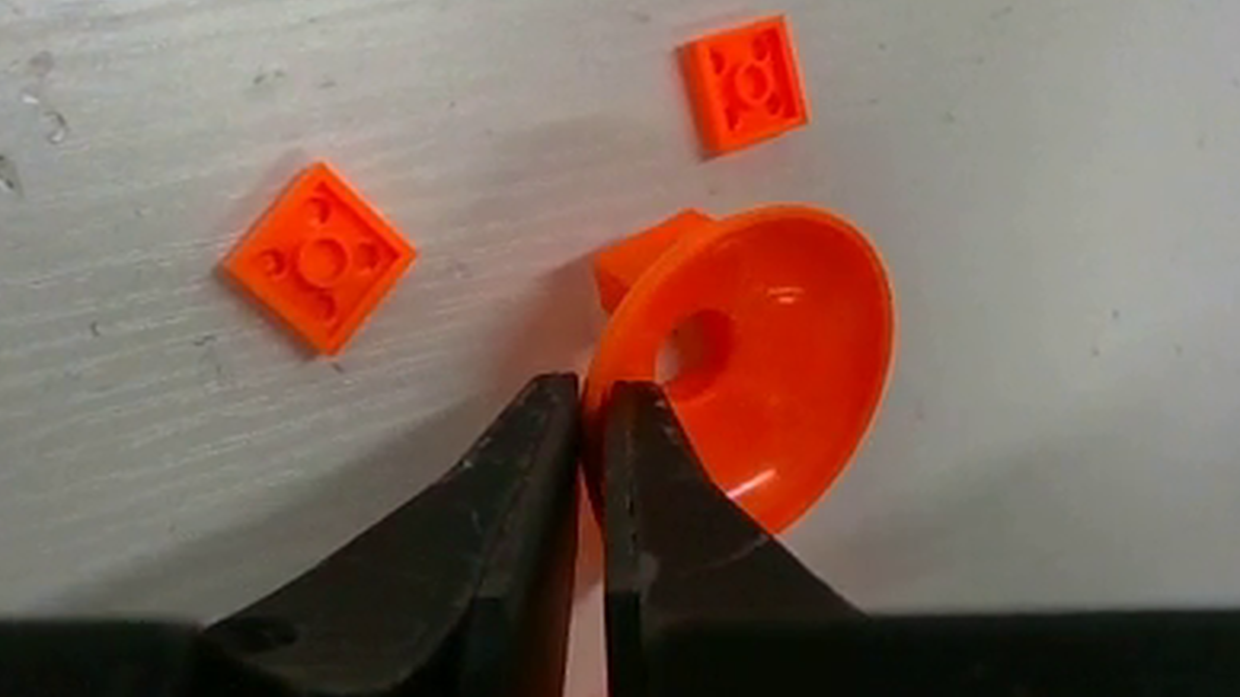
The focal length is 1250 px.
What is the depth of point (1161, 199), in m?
0.235
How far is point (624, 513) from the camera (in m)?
0.102
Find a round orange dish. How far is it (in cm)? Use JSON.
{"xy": [755, 324], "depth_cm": 16.4}
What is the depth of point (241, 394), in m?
0.141
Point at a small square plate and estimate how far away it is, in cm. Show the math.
Location: (743, 84)
Edge pixels: (728, 26), (761, 143)
Size in the image = sqrt((761 - 728)^2 + (143 - 26)^2) = 122 px
Physical size: about 1.7 cm
Depth = focal length * physical size / size in the image = 1250 * 1.7 / 122 = 17.4 cm
